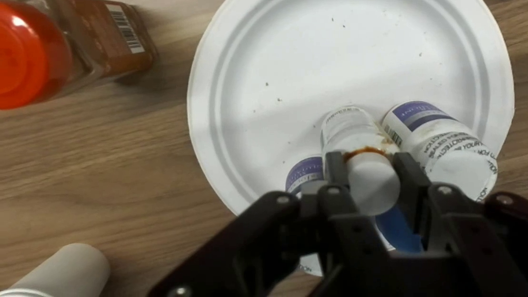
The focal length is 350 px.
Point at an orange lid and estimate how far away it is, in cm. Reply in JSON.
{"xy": [34, 50], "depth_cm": 13.5}
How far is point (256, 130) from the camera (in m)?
0.26
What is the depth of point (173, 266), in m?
0.29
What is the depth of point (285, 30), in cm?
23.5
